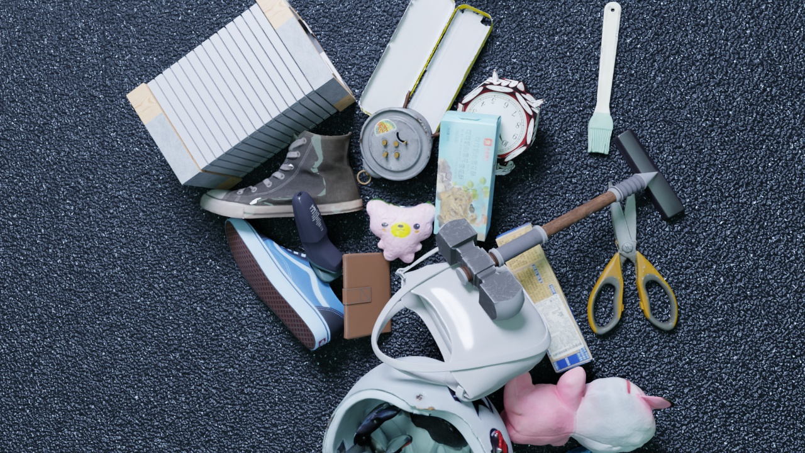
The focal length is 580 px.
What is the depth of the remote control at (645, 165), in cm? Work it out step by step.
Opposite edges: (622, 132), (675, 215)
Actual span across the view ~ 13.8 cm
Apparent span = sqrt((675 - 622)**2 + (215 - 132)**2) = 98 px
Distance from the camera = focal length * actual span / apparent span = 580 * 13.8 / 98 = 81.7 cm
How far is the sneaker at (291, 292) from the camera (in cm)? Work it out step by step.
Opposite edges: (230, 218), (332, 338)
Actual span across the view ~ 23.7 cm
Apparent span = sqrt((332 - 230)**2 + (338 - 218)**2) = 157 px
Distance from the camera = focal length * actual span / apparent span = 580 * 23.7 / 157 = 87.6 cm
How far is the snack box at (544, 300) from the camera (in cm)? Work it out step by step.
Opposite edges: (511, 229), (575, 367)
Actual span across the view ~ 21.4 cm
Apparent span = sqrt((575 - 511)**2 + (367 - 229)**2) = 152 px
Distance from the camera = focal length * actual span / apparent span = 580 * 21.4 / 152 = 81.7 cm
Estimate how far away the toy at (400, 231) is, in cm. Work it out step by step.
Opposite edges: (365, 209), (435, 209)
Actual span across the view ~ 10.1 cm
Apparent span = 435 - 365 = 70 px
Distance from the camera = focal length * actual span / apparent span = 580 * 10.1 / 70 = 83.7 cm
